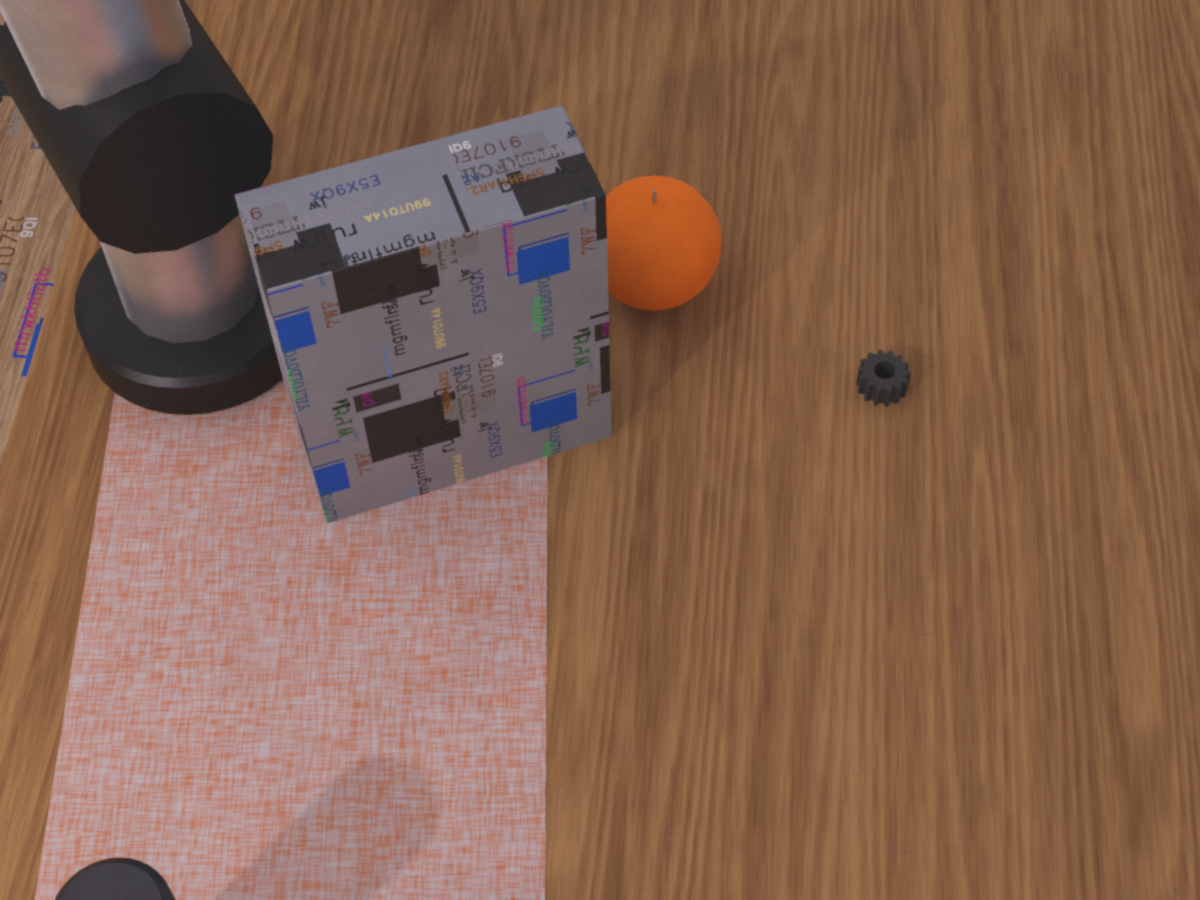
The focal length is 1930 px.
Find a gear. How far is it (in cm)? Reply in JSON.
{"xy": [886, 370], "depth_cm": 112.2}
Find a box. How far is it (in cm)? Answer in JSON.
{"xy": [438, 308], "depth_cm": 95.8}
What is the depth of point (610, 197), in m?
1.12
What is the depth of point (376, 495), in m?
1.07
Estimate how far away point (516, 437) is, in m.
1.07
